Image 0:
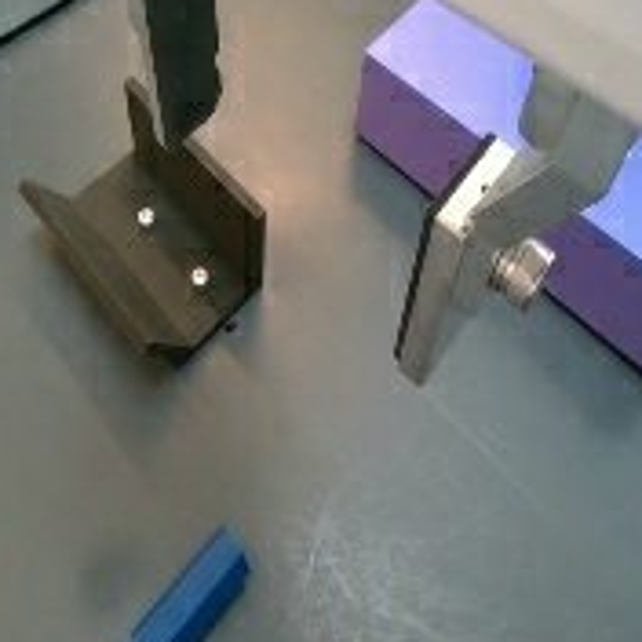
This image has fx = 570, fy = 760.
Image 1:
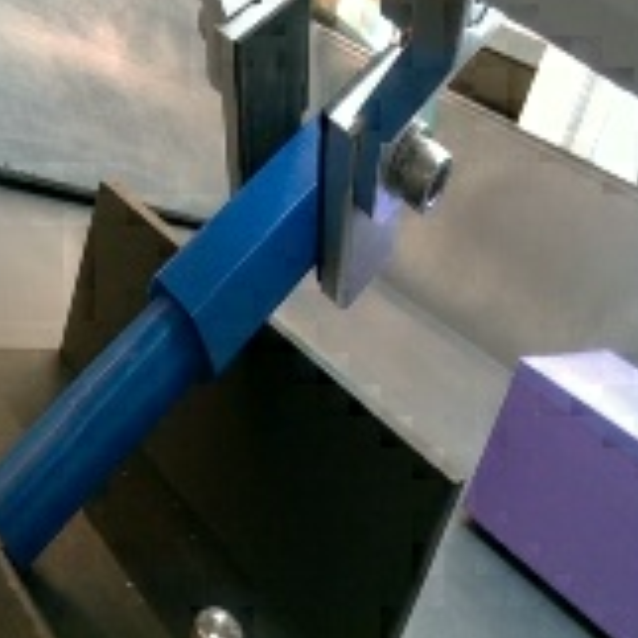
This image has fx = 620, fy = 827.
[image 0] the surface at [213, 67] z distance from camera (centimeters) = 17.2
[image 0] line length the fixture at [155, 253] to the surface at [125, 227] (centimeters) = 2.5
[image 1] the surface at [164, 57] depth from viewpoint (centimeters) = 43.4
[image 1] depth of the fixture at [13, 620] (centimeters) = 6.1
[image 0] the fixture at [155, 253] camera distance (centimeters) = 34.2
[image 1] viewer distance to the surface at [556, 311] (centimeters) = 51.6
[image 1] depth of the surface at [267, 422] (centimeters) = 13.9
